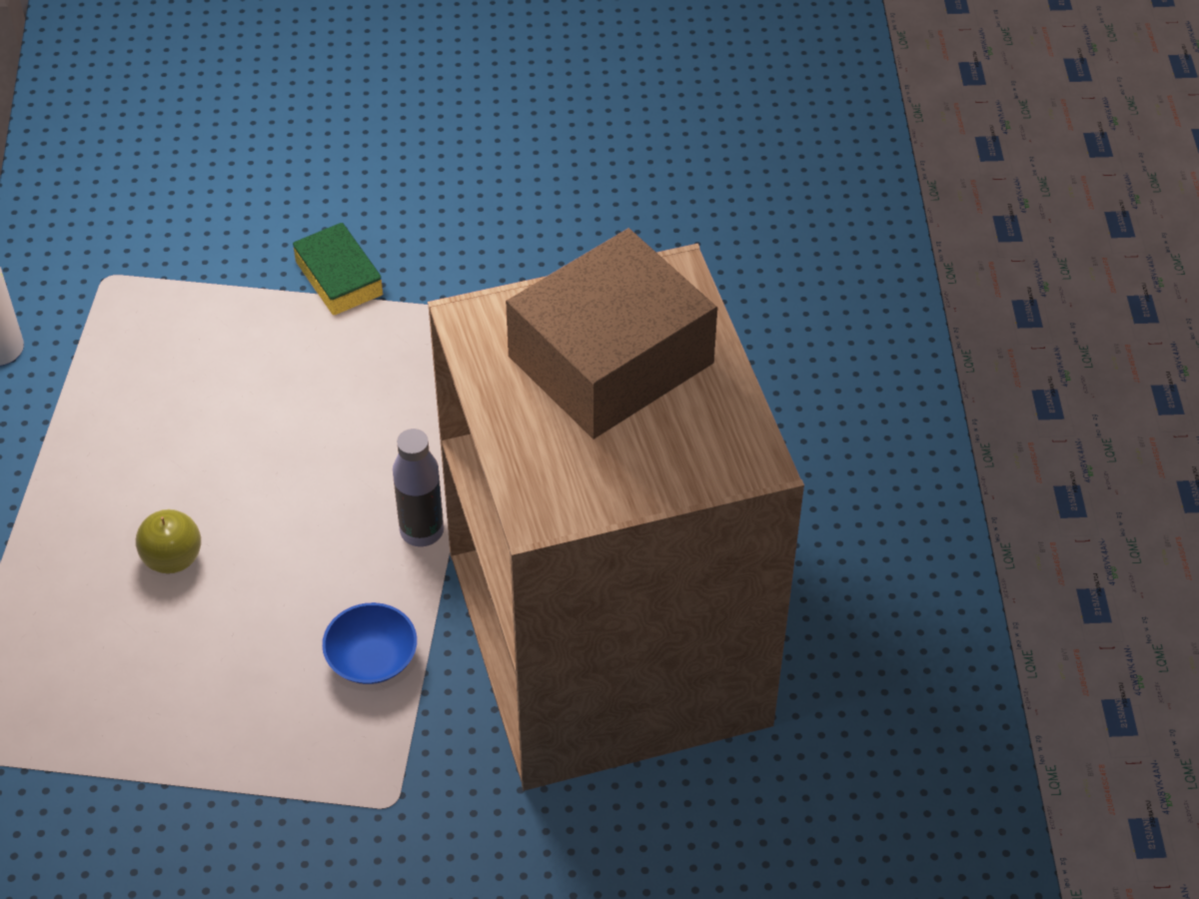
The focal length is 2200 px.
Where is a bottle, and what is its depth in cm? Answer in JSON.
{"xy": [418, 489], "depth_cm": 212.9}
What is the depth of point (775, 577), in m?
1.876
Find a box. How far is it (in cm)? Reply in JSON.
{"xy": [610, 332], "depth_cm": 178.4}
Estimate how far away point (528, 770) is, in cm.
200.9
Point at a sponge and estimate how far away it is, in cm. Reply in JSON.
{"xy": [338, 269], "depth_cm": 239.1}
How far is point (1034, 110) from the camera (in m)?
3.569
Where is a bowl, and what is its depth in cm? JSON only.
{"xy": [369, 642], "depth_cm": 212.9}
